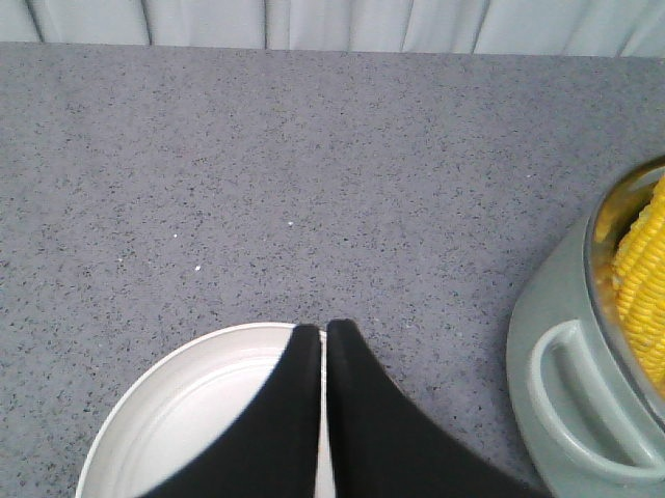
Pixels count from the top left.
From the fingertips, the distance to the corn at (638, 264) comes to 20.9 centimetres.
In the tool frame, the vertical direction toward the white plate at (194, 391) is down.
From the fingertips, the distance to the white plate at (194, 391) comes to 23.4 centimetres.
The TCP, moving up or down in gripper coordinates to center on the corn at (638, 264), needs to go 3.9 centimetres down.
